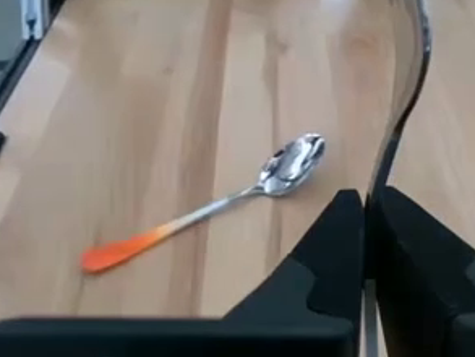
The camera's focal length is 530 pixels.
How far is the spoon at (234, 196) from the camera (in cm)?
32.6
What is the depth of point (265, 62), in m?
0.460
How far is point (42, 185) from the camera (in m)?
0.361
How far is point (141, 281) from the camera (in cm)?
30.2
